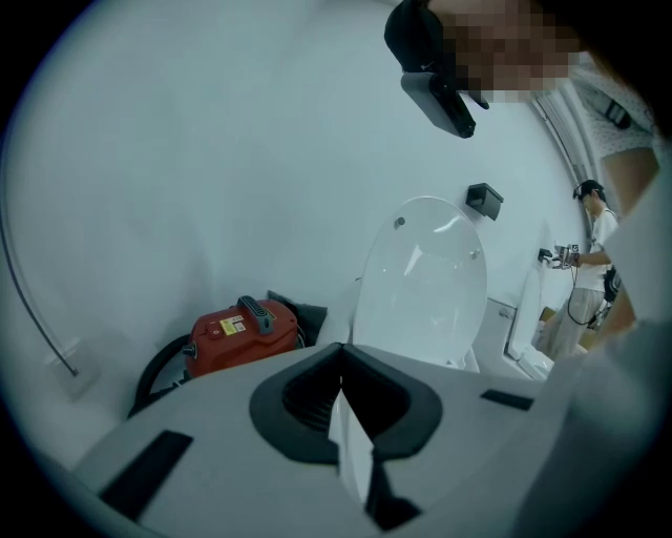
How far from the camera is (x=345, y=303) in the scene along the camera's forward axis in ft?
1.043

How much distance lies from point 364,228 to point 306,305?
0.373 meters

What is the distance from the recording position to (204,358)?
0.779ft

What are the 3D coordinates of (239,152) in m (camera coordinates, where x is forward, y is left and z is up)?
(0.496, 0.396, 0.466)

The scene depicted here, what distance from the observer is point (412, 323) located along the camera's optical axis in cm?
31.2

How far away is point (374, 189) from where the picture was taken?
58.9cm

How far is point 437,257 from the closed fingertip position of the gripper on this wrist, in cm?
31.2

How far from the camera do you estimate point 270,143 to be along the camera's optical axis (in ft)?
1.660

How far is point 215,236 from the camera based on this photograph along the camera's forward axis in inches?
22.29

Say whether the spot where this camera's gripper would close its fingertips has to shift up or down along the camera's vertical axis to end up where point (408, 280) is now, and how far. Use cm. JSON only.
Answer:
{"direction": "up", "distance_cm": 3.0}

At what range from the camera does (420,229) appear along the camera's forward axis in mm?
306

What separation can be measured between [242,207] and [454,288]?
2.493ft

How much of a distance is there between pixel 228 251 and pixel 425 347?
29.92 inches

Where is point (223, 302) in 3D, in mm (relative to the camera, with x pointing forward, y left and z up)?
(632, 531, -156)

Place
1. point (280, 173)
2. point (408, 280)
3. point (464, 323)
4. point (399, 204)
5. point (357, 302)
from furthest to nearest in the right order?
point (399, 204) → point (280, 173) → point (464, 323) → point (408, 280) → point (357, 302)

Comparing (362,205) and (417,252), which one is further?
(362,205)

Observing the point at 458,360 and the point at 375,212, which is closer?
the point at 458,360

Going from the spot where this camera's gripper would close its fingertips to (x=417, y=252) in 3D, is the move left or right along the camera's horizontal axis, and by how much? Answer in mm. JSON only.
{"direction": "right", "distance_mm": 156}

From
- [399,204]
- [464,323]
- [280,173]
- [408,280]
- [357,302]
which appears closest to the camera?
[357,302]

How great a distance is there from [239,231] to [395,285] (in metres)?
0.608

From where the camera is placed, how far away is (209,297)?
0.600 meters

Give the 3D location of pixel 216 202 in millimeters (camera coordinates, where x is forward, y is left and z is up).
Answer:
(529, 496, 270)

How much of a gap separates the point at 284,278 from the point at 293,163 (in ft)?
1.523

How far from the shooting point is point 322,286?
0.659m

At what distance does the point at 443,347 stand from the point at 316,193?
645 millimetres

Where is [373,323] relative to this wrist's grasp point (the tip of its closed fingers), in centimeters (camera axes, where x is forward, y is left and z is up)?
(17.2, -5.7, -4.8)

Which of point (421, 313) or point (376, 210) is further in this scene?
point (376, 210)
